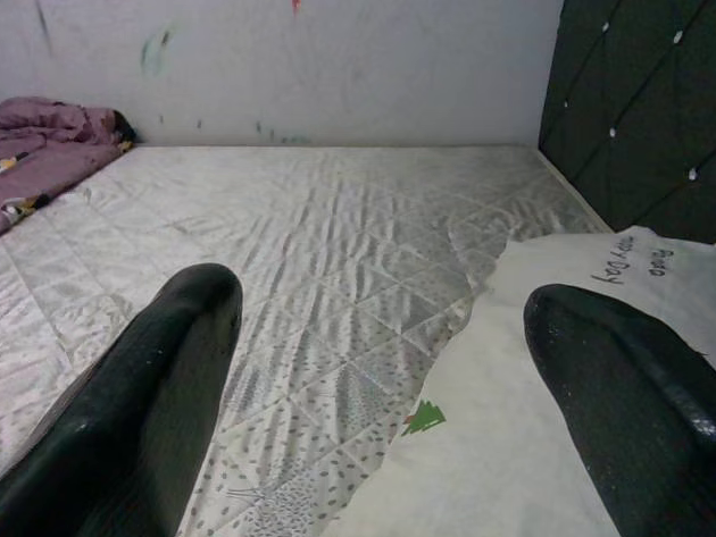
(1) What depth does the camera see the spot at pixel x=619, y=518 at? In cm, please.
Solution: roughly 7.2 centimetres
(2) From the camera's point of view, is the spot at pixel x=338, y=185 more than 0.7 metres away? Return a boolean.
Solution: true
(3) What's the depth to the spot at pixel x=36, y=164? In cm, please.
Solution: roughly 123.5 centimetres
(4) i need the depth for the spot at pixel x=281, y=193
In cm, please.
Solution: roughly 110.7 centimetres
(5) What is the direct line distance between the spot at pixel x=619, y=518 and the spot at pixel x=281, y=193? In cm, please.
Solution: roughly 108.2 centimetres
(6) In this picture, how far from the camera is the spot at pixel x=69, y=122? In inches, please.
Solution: roughly 53.1 inches
